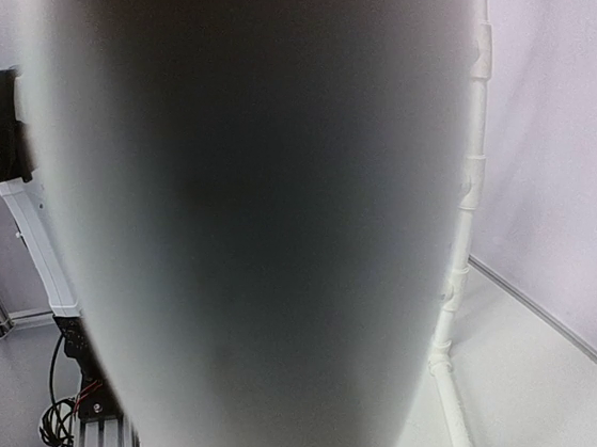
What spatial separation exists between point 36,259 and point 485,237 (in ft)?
2.762

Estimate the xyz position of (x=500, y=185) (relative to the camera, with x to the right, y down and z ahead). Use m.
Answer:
(0.424, -0.081, 0.692)

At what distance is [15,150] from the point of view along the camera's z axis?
30.2 centimetres

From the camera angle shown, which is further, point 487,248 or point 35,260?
point 487,248

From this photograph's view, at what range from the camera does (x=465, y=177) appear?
392 millimetres

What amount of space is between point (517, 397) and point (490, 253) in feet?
1.263

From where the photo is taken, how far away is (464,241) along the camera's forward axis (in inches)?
16.87

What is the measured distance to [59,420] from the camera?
0.408 metres

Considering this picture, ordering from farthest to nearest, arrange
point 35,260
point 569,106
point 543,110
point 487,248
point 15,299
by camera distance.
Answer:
point 487,248, point 15,299, point 543,110, point 569,106, point 35,260

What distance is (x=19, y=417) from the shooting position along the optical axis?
0.401 meters

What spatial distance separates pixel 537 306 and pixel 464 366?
0.803 ft

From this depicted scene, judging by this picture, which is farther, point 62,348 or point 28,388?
point 62,348

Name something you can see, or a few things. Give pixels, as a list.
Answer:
- thick pipe (248, 225)

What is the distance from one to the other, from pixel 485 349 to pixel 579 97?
0.450 meters

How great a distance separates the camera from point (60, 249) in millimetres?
375

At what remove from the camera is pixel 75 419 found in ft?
1.361

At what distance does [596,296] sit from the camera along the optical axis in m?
0.494

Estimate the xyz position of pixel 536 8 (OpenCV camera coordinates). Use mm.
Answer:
(429, -383, 485)
